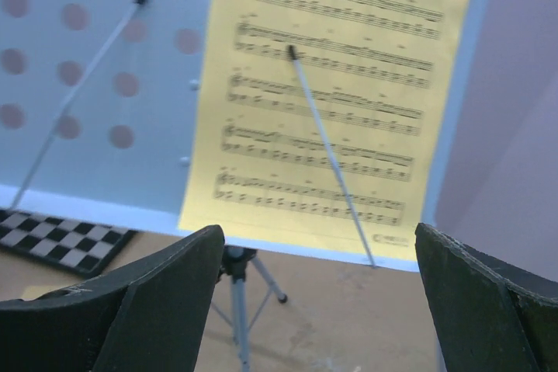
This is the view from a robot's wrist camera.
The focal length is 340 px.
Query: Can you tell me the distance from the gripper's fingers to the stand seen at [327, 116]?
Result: Approx. 162 millimeters
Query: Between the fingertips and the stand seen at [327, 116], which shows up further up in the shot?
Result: The stand seen at [327, 116]
